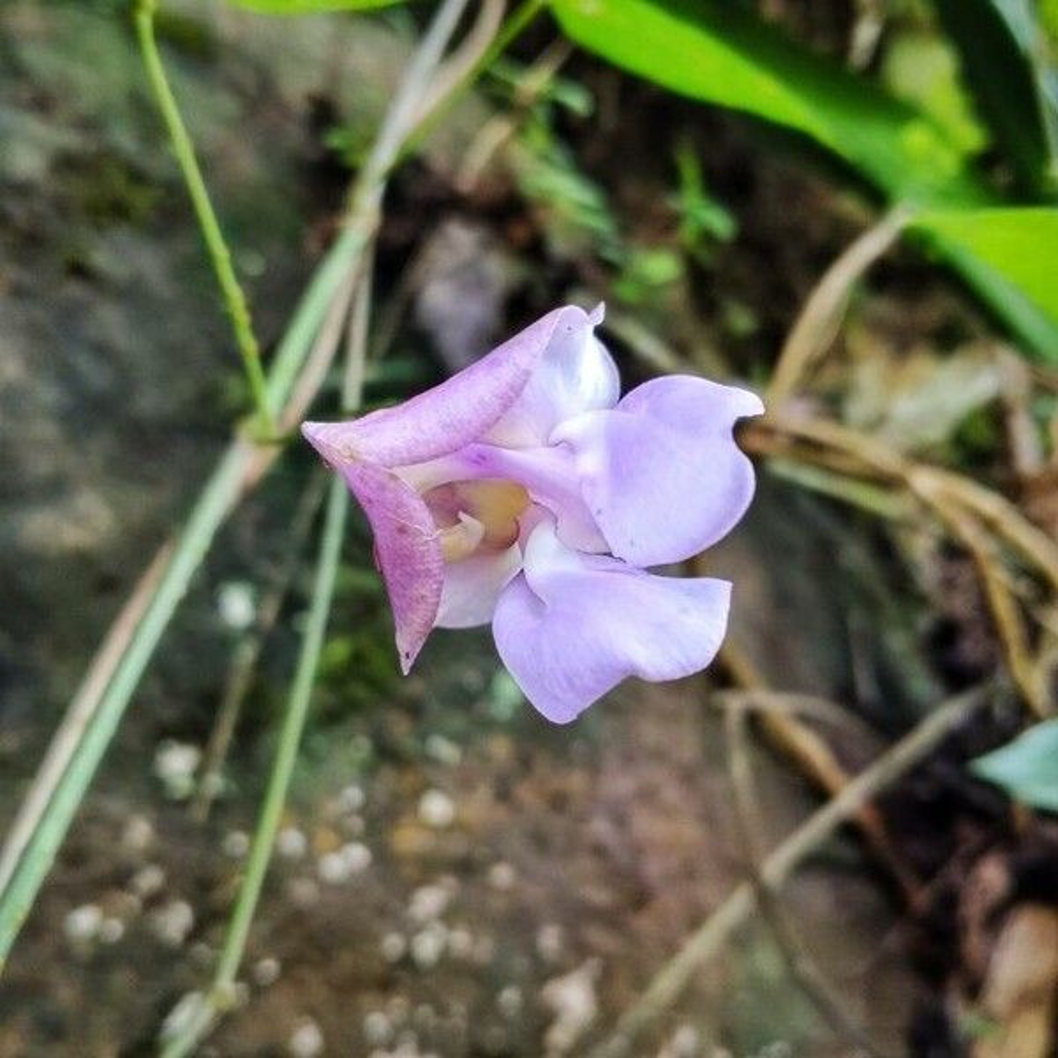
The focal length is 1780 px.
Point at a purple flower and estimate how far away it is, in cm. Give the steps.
Pixel: (552, 512)
Endpoints: (305, 434), (729, 586)
Size in the image = √((729 − 305)² + (586 − 434)²) = 450 px
True size ≈ 3.1 cm
Depth = focal length × true size ÷ size in the image = 1780 × 3.1 ÷ 450 = 12.3 cm
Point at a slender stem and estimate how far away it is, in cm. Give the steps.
Pixel: (288, 732)
Endpoints: (224, 990), (344, 482)
Size in the image = √((344 − 224)² + (990 − 482)²) = 522 px
True size ≈ 4.9 cm
Depth = focal length × true size ÷ size in the image = 1780 × 4.9 ÷ 522 = 16.7 cm
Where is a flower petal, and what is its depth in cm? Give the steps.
Pixel: (447, 402)
Endpoints: (330, 462), (588, 328)
Size in the image = √((588 − 330)² + (462 − 328)²) = 291 px
True size ≈ 2.0 cm
Depth = focal length × true size ÷ size in the image = 1780 × 2.0 ÷ 291 = 12.2 cm
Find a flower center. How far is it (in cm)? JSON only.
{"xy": [476, 515], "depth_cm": 13.1}
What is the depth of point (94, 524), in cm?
19.2
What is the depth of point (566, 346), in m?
0.13
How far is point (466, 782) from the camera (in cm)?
20.5
